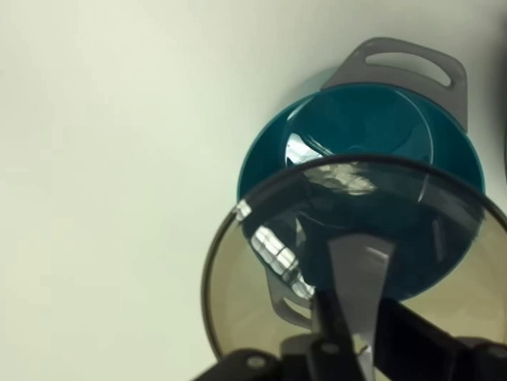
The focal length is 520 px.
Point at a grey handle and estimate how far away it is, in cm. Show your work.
Position in the image: (354, 72)
Opposite edges: (345, 59), (466, 95)
Span in pixels = √((466 - 345)² + (95 - 59)²) = 126 px
Actual span ≈ 5.2 cm
Depth = focal length · actual span / span in pixels = 520 · 5.2 / 126 = 21.5 cm
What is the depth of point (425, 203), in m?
0.178
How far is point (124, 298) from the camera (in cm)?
40.4
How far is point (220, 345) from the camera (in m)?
0.198
